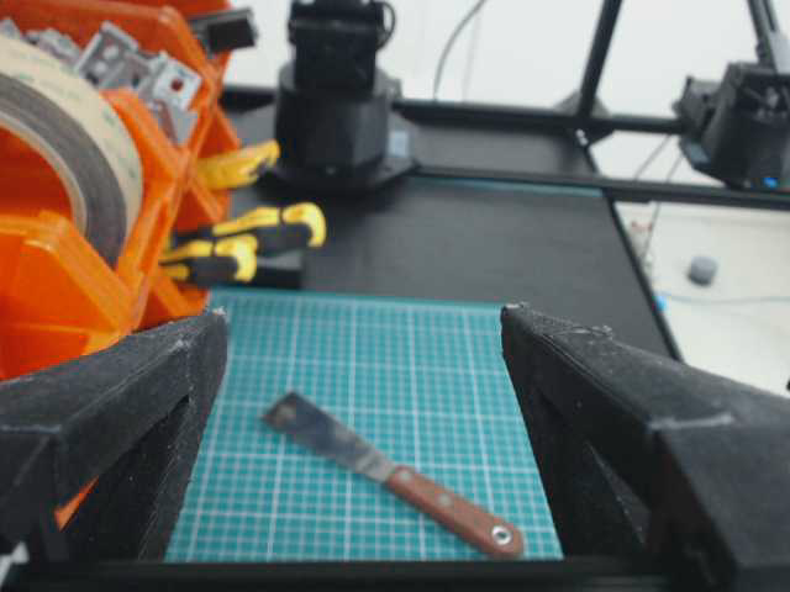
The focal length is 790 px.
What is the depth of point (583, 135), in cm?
115.7
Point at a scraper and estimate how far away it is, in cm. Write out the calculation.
Position in the image: (391, 475)
Endpoints: (274, 404), (523, 553)
Size in pixels = √((523 - 274)² + (553 - 404)²) = 290 px
Actual size ≈ 21.8 cm
Depth = focal length · actual size / size in pixels = 790 · 21.8 / 290 = 59.4 cm
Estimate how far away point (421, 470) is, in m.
0.58
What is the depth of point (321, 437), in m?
0.59
